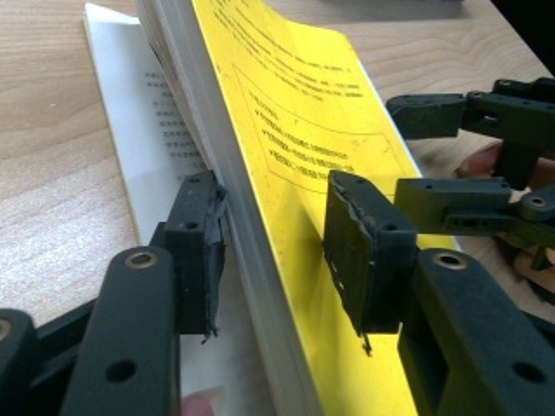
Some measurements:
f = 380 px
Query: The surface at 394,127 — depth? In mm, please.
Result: 208
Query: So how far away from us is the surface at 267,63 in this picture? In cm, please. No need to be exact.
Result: 16
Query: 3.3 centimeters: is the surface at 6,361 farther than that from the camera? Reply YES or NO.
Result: YES
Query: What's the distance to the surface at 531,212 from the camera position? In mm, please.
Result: 145
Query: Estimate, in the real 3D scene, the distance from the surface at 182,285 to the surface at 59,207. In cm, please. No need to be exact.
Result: 6
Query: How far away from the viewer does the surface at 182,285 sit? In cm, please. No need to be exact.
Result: 8
